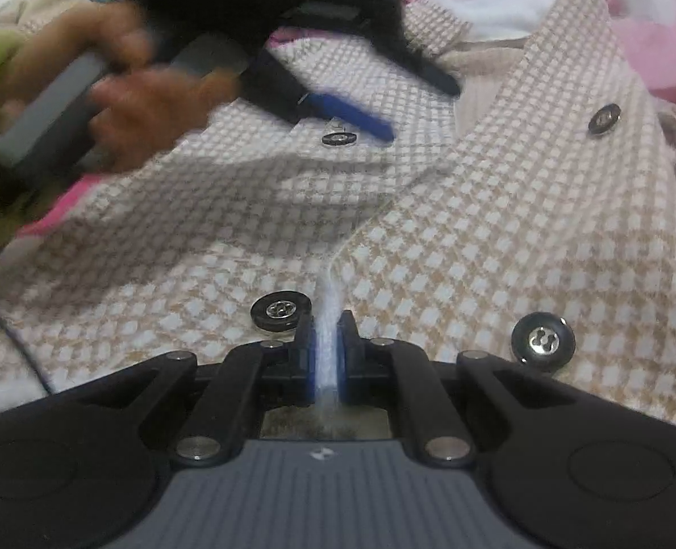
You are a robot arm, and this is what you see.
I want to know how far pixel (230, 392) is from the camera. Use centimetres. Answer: around 7.7 cm
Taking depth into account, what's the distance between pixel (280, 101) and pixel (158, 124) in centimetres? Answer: around 8.1 cm
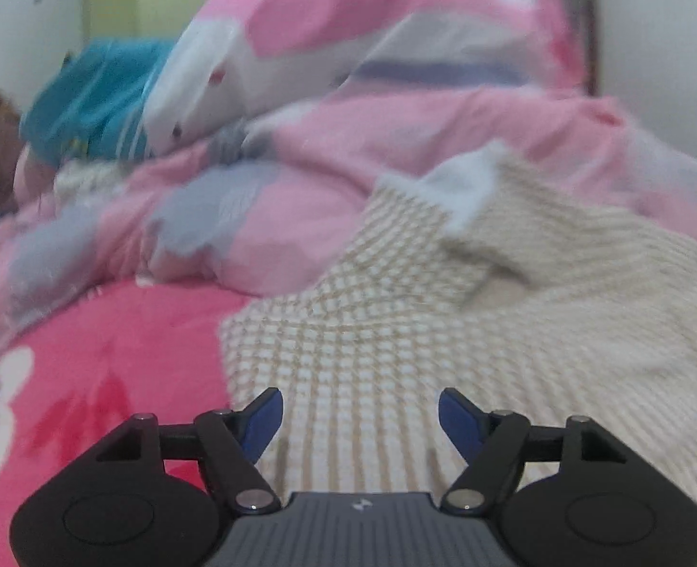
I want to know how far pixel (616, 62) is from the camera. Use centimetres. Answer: around 111.8 cm
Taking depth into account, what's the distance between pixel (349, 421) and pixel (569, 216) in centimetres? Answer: around 27.5 cm
